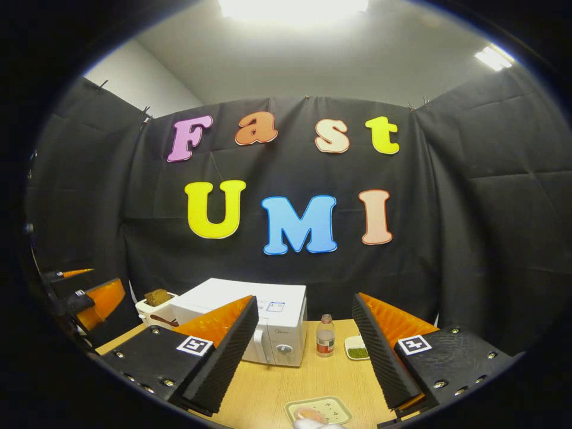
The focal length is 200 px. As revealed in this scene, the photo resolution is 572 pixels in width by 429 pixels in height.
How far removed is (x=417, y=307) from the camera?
771 mm

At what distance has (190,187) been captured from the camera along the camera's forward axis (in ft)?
2.995

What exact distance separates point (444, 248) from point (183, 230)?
4.355 ft

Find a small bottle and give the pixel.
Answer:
(326, 336)

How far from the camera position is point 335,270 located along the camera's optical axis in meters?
0.850

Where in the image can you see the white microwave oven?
[257, 325]

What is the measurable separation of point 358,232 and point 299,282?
395 millimetres

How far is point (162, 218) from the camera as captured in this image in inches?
35.45

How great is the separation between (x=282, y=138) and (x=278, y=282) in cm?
82.1

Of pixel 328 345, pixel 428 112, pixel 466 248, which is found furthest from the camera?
pixel 428 112

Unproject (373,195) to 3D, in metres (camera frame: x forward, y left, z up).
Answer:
(0.877, -0.435, 0.109)

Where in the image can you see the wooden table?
(305, 381)

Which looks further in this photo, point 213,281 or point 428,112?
point 428,112

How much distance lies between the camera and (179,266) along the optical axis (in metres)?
0.883

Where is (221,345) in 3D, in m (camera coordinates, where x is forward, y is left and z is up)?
(0.073, 0.036, -0.077)

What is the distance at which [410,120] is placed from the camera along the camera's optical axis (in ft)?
2.899

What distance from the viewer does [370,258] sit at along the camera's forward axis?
843mm

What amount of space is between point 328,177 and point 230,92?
2006 millimetres

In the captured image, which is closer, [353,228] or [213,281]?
[213,281]

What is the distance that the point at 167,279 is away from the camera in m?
0.873
